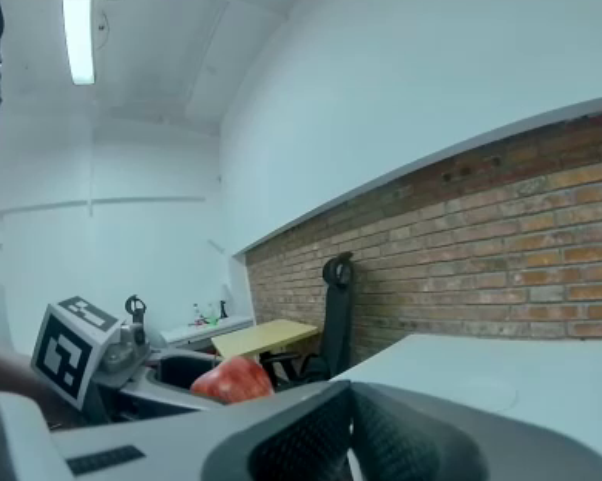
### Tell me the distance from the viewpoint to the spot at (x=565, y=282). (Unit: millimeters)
~390 mm

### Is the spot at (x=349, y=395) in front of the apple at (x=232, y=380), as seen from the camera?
Yep

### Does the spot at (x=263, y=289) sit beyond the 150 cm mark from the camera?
Yep

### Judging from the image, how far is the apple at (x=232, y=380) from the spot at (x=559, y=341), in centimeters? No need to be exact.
~86 cm

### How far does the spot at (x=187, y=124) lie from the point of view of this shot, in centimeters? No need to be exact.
~269 cm

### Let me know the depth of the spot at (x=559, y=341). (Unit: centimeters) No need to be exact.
~38 cm

